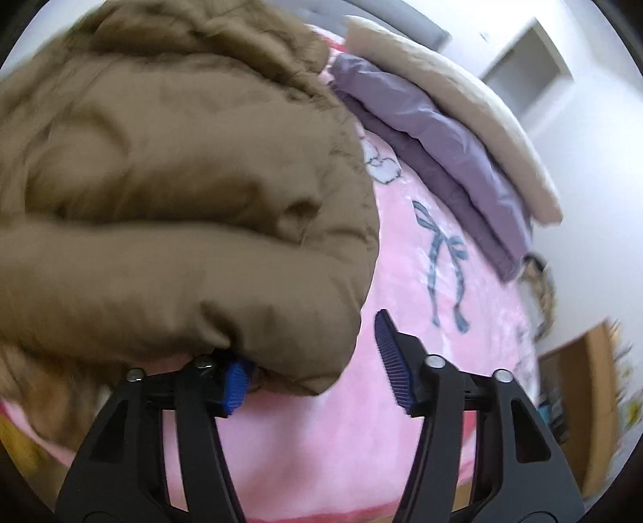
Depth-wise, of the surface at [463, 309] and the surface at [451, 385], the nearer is the surface at [451, 385].
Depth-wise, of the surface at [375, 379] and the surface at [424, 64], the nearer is the surface at [375, 379].
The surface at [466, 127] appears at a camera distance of 32 centimetres.
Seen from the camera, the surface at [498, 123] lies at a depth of 28 centimetres.
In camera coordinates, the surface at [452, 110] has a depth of 32 centimetres.
